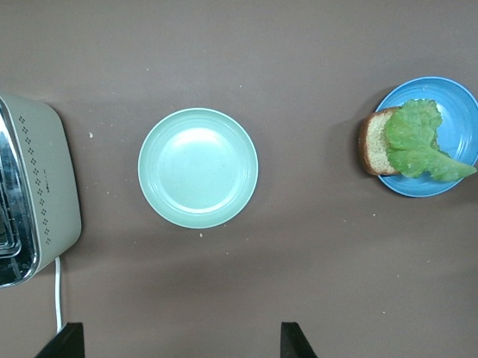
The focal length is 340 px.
Operator: move needed by the fingertips to reach the toaster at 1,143, gripper frame
Measure in mm.
Robot: 226 millimetres to the left, 111 millimetres up, 230 millimetres forward
Operator: Is the gripper lined up with the plate at 198,156 to within 50 millimetres? True or false?
Robot: false
Operator: how far do I still have to push forward to be even with the plate at 198,156
Measure in mm.
Robot: approximately 413 millimetres
